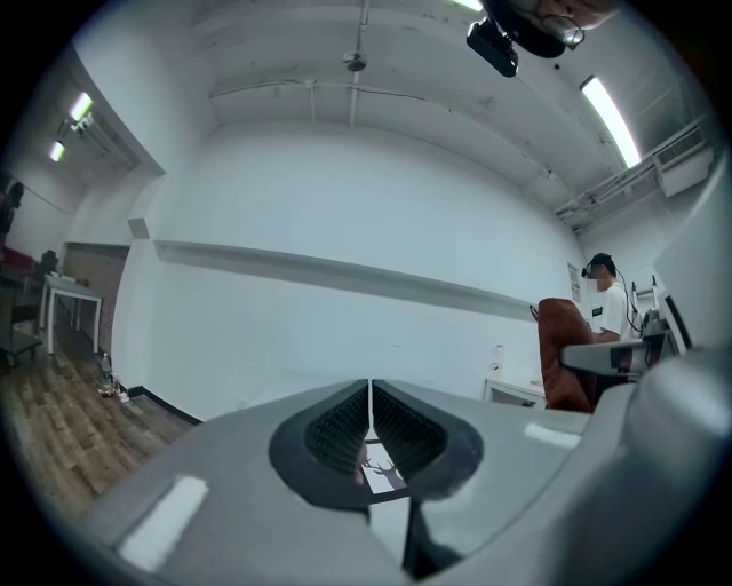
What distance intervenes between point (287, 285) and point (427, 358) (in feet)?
3.656

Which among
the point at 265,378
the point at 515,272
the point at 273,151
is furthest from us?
the point at 515,272

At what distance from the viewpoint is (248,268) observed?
42.52 inches

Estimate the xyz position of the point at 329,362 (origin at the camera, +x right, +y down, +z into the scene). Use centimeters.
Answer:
(-24.8, 45.8, 108.2)

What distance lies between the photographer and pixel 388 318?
1.176 m

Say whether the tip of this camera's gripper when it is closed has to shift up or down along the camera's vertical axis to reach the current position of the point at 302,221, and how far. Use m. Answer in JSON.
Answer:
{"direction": "up", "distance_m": 0.535}

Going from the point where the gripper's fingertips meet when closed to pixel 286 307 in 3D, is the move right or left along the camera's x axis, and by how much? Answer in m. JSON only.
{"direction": "left", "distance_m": 0.549}

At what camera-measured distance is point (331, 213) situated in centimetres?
110.7

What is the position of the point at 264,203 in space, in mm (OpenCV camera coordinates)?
(-735, -646, 1045)

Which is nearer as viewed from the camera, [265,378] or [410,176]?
[265,378]

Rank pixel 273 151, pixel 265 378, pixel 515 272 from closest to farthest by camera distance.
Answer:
pixel 265 378 → pixel 273 151 → pixel 515 272

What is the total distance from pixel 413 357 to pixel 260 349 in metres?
1.060

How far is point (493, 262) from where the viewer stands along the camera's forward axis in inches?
50.00

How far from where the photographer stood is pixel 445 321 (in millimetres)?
1231

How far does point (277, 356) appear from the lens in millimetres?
1031

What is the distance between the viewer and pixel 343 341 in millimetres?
1113

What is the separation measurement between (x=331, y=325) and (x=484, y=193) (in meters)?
1.908

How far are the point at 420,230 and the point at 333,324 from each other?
0.910 m

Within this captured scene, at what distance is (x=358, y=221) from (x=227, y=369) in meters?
1.389

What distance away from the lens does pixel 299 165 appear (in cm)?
114.0

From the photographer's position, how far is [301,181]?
111.7 cm

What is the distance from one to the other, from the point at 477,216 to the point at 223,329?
2.237 m

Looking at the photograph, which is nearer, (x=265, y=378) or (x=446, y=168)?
(x=265, y=378)

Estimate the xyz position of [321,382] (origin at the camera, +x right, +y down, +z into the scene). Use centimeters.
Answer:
(-25.0, 49.4, 86.9)

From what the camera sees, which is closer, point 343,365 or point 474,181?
point 343,365

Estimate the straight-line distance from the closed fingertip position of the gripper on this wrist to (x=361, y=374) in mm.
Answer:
1112

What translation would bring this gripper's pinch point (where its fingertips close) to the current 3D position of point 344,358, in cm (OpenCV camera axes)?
(-15.9, 38.4, 98.9)
